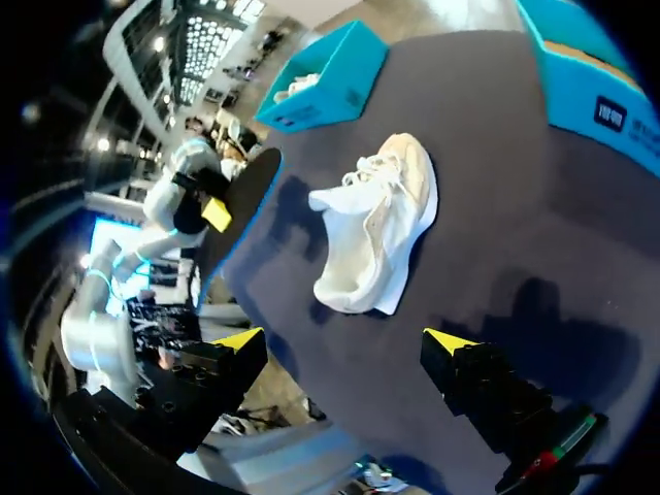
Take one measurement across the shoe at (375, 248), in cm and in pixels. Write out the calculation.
True span ~ 22.3 cm
Edges: (371, 155), (379, 311)
Span in the image = sqrt((379 - 371)**2 + (311 - 155)**2) = 156 px
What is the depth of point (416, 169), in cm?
27.3
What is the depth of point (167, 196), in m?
0.246
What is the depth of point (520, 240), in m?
0.211
